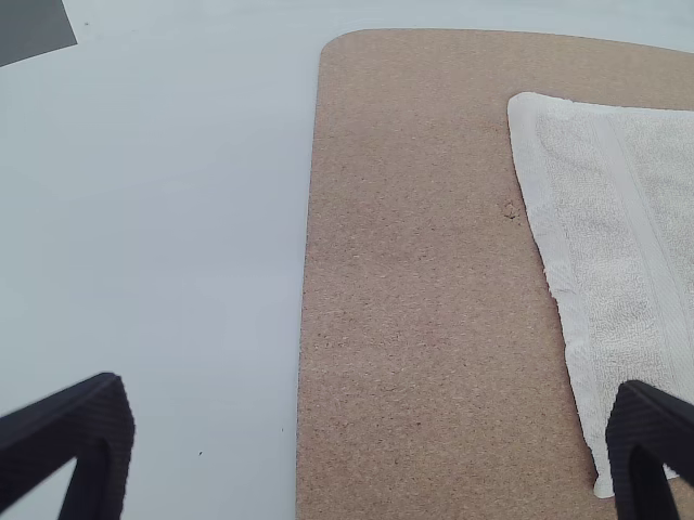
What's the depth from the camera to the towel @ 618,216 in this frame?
13.7 in.

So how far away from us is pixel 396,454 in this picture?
10.9 in.

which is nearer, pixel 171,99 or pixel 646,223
Pixel 646,223.

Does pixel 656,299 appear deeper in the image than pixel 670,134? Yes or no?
No.

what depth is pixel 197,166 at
14.9 in.

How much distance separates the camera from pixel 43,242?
13.9 in.

